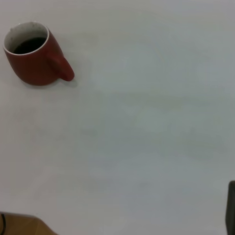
Q1. For a two-finger grasp, how wide is the cup at (35,60) in centimeters? No need to be exact.
A1. 9 cm.

